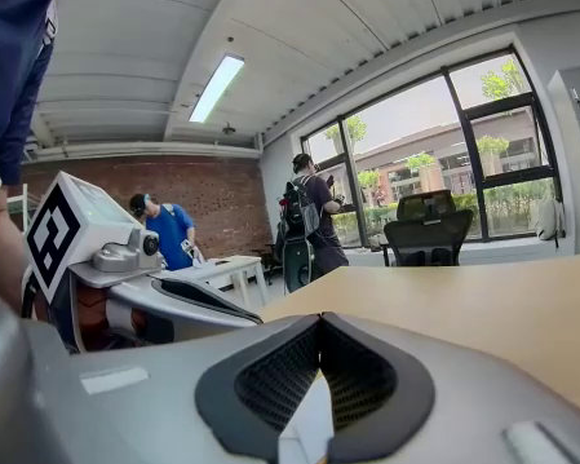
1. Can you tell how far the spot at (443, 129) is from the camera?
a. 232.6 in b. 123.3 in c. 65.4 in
c
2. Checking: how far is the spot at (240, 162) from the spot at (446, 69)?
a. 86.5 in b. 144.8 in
b
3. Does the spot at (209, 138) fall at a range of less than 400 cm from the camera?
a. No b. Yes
b
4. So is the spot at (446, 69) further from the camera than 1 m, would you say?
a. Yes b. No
a
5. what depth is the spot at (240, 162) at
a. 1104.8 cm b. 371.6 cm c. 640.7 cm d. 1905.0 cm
b
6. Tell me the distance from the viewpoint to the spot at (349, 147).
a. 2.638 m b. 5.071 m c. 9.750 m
a
